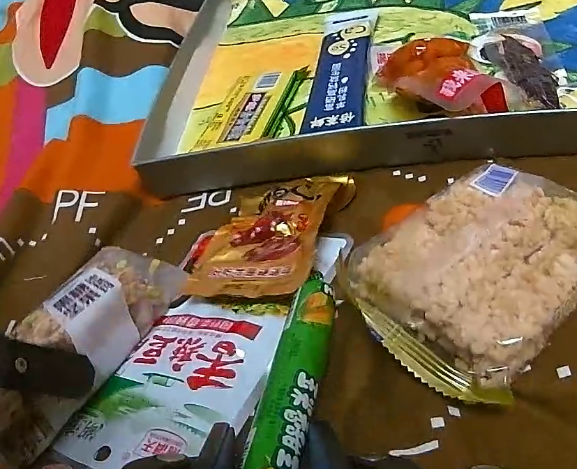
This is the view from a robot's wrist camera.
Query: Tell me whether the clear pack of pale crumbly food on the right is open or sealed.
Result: It looks sealed.
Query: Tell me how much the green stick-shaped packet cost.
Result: Can't tell from the photo.
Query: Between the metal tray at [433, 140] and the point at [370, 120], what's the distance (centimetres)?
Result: 6.4 cm.
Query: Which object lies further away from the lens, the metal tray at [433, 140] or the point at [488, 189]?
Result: The metal tray at [433, 140].
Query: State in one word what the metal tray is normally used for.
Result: Holding
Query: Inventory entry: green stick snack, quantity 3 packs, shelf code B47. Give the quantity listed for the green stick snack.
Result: 3 packs
